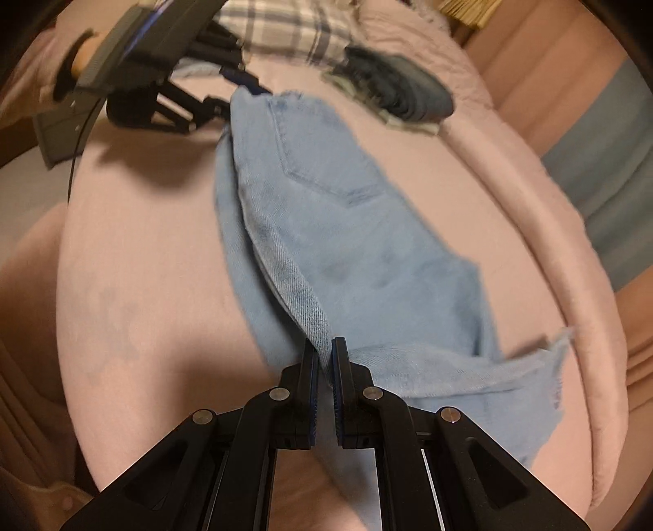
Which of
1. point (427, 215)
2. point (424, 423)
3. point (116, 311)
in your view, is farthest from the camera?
point (427, 215)

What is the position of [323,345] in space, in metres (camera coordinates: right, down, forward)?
(0.001, 0.033, 0.117)

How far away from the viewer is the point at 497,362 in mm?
178

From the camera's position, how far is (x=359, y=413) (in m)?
0.068

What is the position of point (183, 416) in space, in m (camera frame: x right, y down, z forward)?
(-0.078, 0.078, 0.109)

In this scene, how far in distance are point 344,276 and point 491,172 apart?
51.0 centimetres

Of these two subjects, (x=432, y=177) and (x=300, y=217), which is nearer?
(x=300, y=217)

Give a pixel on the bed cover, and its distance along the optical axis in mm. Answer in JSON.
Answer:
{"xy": [142, 245], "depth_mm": 143}

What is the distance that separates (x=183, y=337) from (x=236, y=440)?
0.099 metres

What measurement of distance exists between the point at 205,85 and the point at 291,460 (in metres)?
0.458

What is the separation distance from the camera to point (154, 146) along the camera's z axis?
0.185 metres

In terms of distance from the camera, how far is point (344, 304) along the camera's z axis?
16.5 cm

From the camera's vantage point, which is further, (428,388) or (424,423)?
(428,388)

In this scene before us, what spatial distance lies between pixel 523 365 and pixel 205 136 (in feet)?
1.290

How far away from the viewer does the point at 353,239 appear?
0.191 meters

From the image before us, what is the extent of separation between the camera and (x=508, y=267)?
322 mm

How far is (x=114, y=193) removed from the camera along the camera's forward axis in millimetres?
149

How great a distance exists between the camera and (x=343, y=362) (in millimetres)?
94
